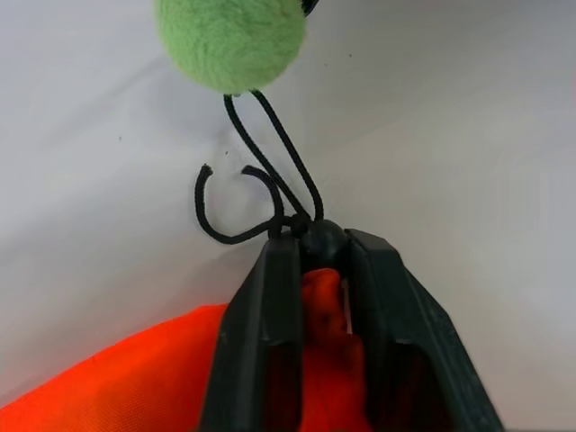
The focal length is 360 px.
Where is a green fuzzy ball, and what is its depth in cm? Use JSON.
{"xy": [232, 45], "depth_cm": 7.8}
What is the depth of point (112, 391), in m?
0.079
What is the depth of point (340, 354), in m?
0.071
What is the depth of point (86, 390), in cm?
8.0
